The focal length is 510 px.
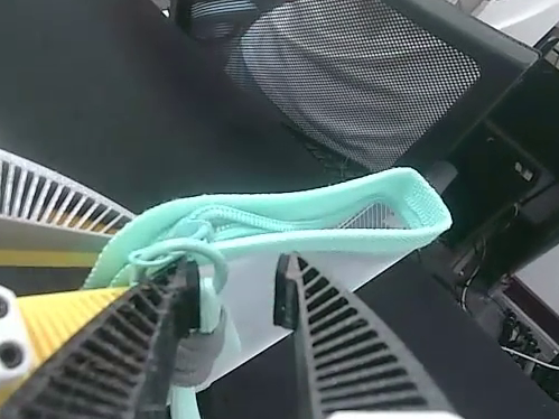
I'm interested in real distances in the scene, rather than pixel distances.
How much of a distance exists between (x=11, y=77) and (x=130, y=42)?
0.507 ft

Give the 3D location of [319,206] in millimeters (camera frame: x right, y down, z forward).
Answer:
(14, -1, 179)

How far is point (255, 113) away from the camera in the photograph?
22.59 inches

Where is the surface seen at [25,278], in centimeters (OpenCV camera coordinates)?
(-16.7, 4.5, 32.4)

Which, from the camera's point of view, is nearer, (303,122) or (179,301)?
(179,301)

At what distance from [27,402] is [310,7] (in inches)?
26.79

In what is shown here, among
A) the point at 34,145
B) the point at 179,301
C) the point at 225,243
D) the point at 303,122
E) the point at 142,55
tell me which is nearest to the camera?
the point at 179,301

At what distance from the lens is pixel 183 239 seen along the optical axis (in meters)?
0.14

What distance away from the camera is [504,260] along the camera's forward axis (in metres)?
1.78

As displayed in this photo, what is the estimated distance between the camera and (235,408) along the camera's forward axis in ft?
1.11

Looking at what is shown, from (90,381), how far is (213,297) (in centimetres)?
5.3

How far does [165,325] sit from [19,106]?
39.0 cm

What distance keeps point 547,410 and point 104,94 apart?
1.637ft

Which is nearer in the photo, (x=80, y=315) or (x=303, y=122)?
(x=80, y=315)

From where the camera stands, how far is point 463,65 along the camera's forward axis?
58.9cm

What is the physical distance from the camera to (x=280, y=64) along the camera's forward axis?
761mm

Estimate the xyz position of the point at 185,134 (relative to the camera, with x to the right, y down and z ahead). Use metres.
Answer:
(-0.093, -0.074, 0.497)

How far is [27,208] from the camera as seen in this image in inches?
5.38

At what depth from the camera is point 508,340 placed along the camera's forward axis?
5.558 ft

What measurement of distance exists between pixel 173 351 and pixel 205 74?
0.51m

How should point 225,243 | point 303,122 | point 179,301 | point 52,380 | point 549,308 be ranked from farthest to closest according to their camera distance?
1. point 549,308
2. point 303,122
3. point 225,243
4. point 179,301
5. point 52,380

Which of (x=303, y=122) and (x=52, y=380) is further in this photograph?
(x=303, y=122)

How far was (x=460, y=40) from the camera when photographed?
1.830 ft
